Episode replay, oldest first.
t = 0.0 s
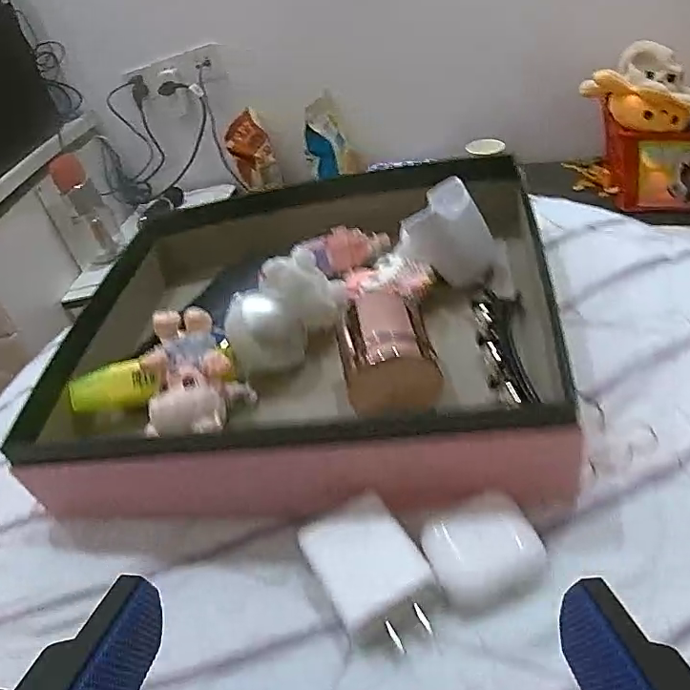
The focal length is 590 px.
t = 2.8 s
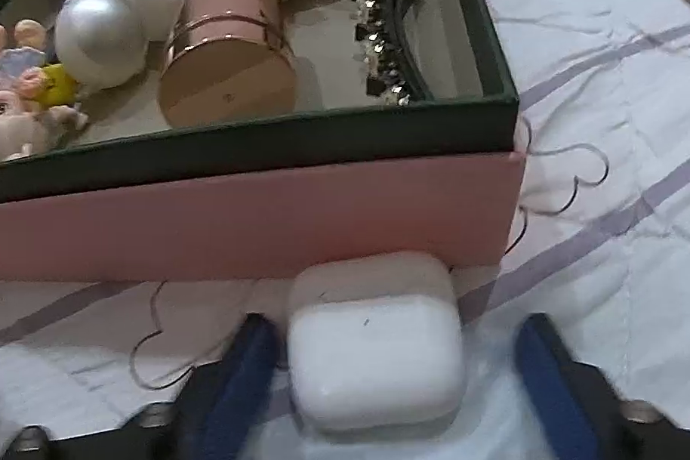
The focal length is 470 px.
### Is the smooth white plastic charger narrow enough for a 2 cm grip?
no

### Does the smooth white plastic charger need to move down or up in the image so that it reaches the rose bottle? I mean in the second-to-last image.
up

